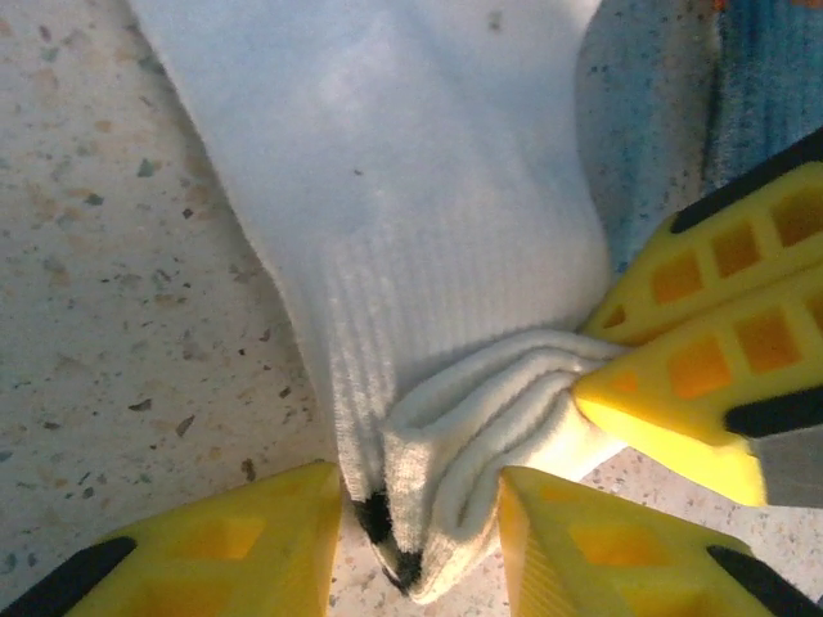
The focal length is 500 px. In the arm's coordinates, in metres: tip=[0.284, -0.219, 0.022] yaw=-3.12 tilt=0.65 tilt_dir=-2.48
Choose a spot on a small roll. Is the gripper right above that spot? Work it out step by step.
Small roll: pixel (444, 424)
Where the gripper would land: (418, 491)
Error right in the image ≈ 0.002 m
Error up in the image ≈ 0.014 m
Image right, in the arm's axes = (cos(yaw), sin(yaw)) = (cos(-3.12), sin(-3.12)) = (-1.000, -0.022)
Image up, in the arm's axes = (-sin(yaw), cos(yaw)) = (0.022, -1.000)
Move = error right × image right + error up × image up = 0.002 × (-1.000, -0.022) + 0.014 × (0.022, -1.000) = (-0.002, -0.014) m
New position = tip + move = (0.284, -0.219) + (-0.002, -0.014) = (0.282, -0.233) m
Length of the move = √((-0.002)² + (-0.014)²) = 0.014 m
Lined up (within 0.02 m)? 0.014 < 0.02, so yes
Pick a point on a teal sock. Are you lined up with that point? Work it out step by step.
Teal sock: pixel (759, 77)
Where the gripper would land: (418, 491)
Error right in the image ≈ 0.108 m
Error up in the image ≈ 0.092 m
Image right, in the arm's axes = (cos(yaw), sin(yaw)) = (cos(-3.12), sin(-3.12)) = (-1.000, -0.022)
Image up, in the arm's axes = (-sin(yaw), cos(yaw)) = (0.022, -1.000)
Move = error right × image right + error up × image up = 0.108 × (-1.000, -0.022) + 0.092 × (0.022, -1.000) = (-0.106, -0.094) m
New position = tip + move = (0.284, -0.219) + (-0.106, -0.094) = (0.178, -0.313) m
Length of the move = √((-0.106)² + (-0.094)²) = 0.142 m
Lined up (within 0.02 m)? 0.142 ≥ 0.02, so no
